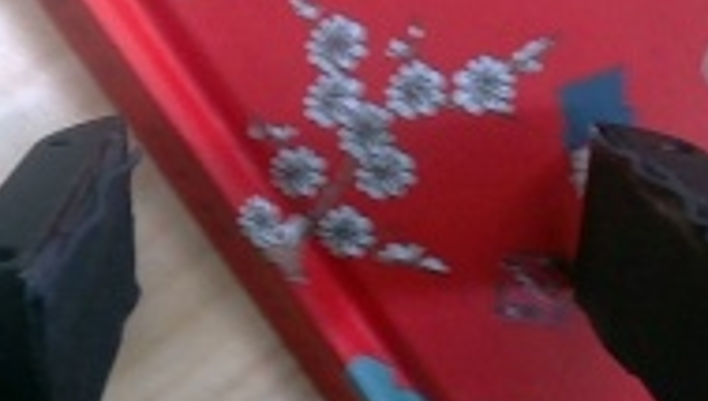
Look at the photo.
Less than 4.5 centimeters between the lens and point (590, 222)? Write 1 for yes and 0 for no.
0
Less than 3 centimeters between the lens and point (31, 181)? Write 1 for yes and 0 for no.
0
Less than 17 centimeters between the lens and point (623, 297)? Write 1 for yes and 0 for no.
1
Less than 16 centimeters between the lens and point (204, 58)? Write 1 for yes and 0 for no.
1
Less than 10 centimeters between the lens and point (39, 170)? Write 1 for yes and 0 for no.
1
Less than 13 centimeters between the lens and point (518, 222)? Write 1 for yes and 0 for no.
1
